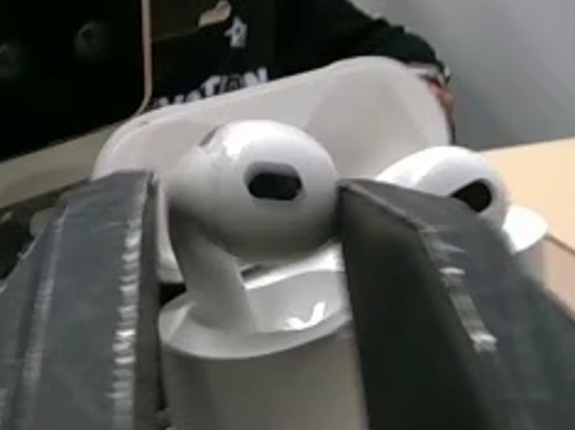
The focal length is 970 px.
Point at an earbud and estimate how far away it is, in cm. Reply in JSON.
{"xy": [253, 191], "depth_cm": 10.2}
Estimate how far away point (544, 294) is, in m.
0.073
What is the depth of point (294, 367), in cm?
12.0
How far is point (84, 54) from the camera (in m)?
0.187
